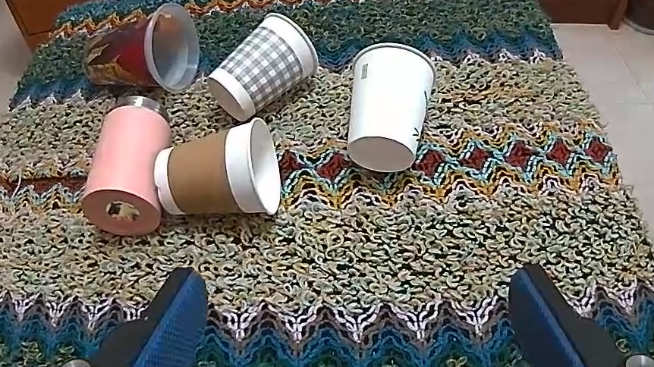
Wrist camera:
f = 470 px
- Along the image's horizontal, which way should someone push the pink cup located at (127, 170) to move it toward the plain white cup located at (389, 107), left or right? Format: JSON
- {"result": "right"}
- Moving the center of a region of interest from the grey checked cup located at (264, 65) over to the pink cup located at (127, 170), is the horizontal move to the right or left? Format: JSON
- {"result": "left"}
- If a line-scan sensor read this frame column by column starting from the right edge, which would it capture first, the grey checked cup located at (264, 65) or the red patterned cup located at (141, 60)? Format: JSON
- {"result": "the grey checked cup"}
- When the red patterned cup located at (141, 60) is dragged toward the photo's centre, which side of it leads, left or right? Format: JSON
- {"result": "right"}
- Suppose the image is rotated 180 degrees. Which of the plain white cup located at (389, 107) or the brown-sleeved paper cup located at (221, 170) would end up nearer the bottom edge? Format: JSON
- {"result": "the plain white cup"}
